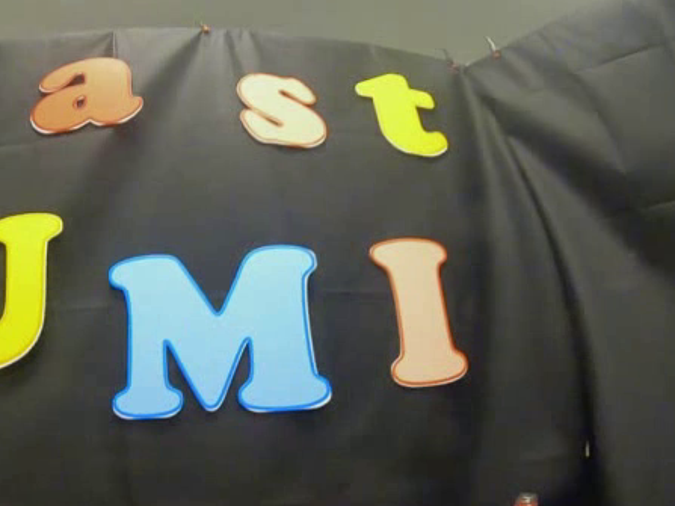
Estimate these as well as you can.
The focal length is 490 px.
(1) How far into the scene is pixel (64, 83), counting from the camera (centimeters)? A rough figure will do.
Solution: 93 cm
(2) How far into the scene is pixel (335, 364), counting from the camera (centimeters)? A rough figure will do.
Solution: 83 cm
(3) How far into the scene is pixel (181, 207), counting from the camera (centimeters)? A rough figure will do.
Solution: 87 cm
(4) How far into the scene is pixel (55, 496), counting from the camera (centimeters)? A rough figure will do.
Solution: 56 cm
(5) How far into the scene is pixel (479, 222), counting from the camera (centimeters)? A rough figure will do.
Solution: 112 cm
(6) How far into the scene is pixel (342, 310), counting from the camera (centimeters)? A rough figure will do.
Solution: 88 cm
